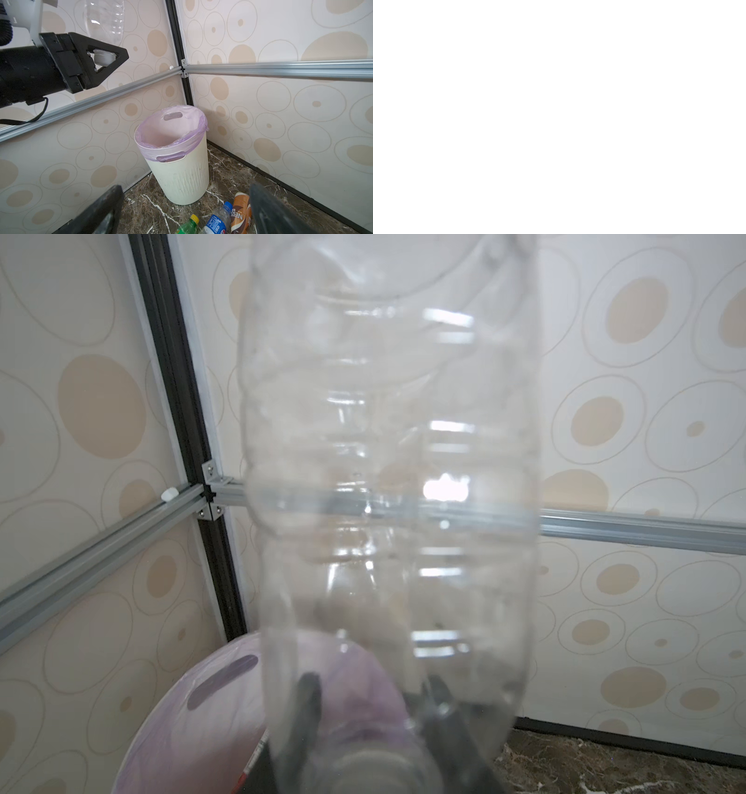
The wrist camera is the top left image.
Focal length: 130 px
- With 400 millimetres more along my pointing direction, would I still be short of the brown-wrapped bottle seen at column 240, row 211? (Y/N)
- N.
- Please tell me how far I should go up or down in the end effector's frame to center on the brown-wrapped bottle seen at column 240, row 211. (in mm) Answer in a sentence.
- In the gripper frame, the vertical correction needed to align with the brown-wrapped bottle seen at column 240, row 211 is 352 millimetres down.
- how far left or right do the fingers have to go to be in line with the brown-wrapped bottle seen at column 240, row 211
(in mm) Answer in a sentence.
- With respect to the gripper tips, the lateral displacement of the brown-wrapped bottle seen at column 240, row 211 is 175 millimetres to the right.
